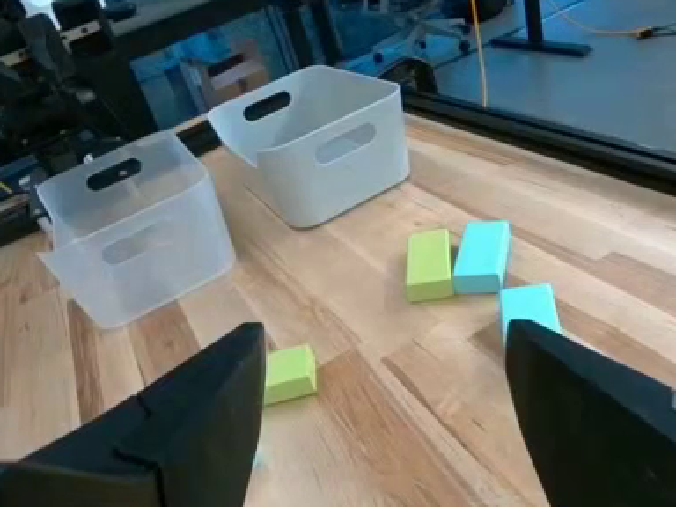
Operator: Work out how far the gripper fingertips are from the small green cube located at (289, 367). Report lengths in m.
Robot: 0.236
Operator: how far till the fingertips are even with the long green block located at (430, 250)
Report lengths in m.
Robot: 0.271
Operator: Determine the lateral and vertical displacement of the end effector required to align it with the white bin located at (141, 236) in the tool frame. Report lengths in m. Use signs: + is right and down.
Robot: (-0.159, 0.087)
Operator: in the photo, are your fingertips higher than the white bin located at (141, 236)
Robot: no
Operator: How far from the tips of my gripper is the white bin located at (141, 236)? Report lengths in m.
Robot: 0.355
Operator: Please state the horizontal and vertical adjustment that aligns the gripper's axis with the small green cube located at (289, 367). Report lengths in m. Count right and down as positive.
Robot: (-0.040, 0.129)
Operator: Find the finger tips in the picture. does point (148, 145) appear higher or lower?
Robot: higher
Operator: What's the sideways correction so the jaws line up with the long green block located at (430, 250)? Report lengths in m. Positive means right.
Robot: 0.052
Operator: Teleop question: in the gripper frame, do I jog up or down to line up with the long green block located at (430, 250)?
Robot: down
